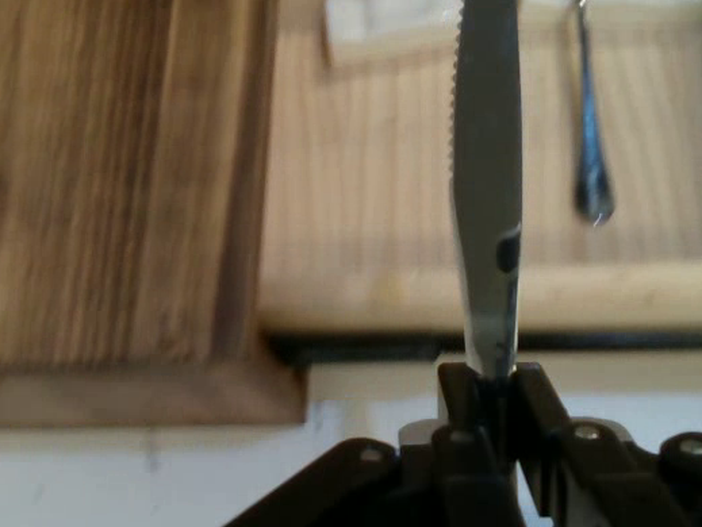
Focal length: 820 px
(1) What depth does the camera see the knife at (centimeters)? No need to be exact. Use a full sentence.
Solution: The distance between the lens and the knife is 15 cm.
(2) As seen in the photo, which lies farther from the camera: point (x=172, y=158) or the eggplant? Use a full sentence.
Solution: There isn't an eggplant in this view.
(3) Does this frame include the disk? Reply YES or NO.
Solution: NO
